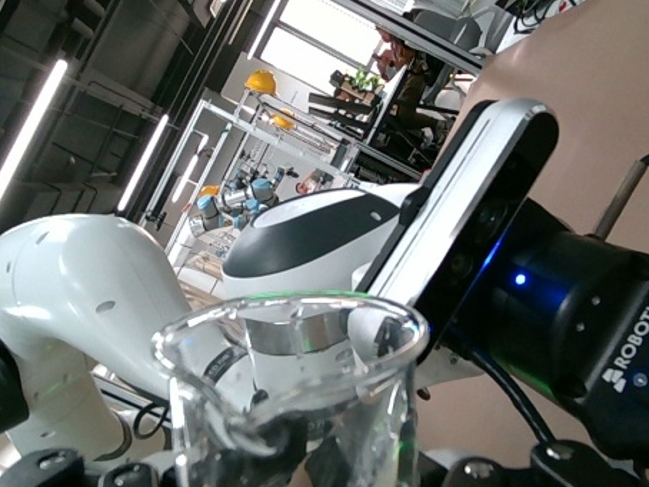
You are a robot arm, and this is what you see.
[request] i need the depth for the point at x=542, y=89
[reply] ~88.4 cm
[request] Estimate the camera's range to the point at x=219, y=334.
[reply] ~13.0 cm
[request] Work out how far the point at x=619, y=146 is from the camera's viewpoint.
[reply] ~57.5 cm
[request] Order the point at x=558, y=423 and the point at x=642, y=280 by distance to the camera: which is closest?
[reply] the point at x=642, y=280
[request] What is the depth value of the point at x=449, y=213?
[reply] ~18.7 cm
[request] depth of the point at x=491, y=144
[reply] ~18.1 cm
